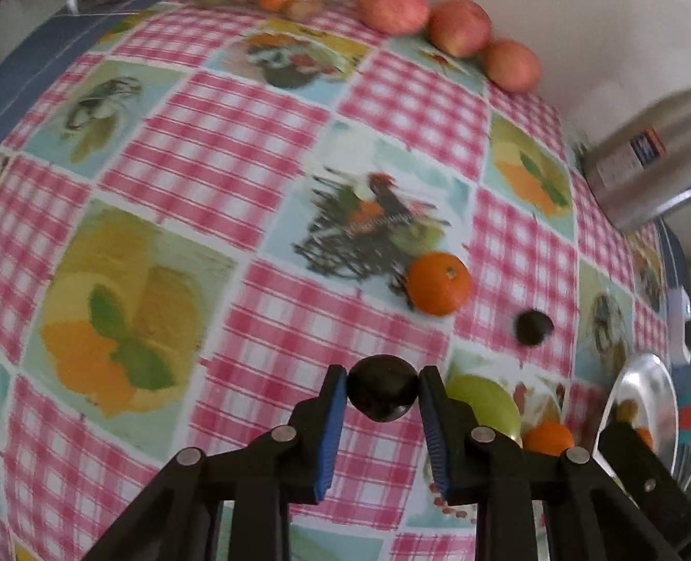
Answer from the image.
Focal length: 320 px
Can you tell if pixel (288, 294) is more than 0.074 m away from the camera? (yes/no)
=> yes
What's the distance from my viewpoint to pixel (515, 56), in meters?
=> 0.255
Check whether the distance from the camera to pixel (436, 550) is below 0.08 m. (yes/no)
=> no
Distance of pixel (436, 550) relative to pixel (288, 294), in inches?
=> 7.1
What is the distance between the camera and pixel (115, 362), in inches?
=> 5.2
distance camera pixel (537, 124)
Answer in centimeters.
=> 29.5
